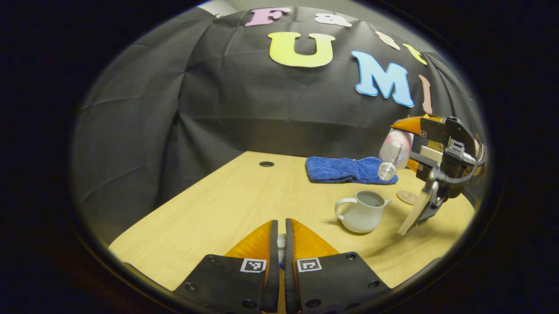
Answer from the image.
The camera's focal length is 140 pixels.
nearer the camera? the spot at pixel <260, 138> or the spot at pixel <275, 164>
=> Between the spot at pixel <260, 138> and the spot at pixel <275, 164>, the one that comes first in depth is the spot at pixel <275, 164>.
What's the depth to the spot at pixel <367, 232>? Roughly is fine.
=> From the lens, the spot at pixel <367, 232> is about 18 cm away.
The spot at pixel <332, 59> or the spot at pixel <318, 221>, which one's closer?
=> In this photo, of the spot at pixel <318, 221> and the spot at pixel <332, 59>, the one closer to the camera is the spot at pixel <318, 221>.
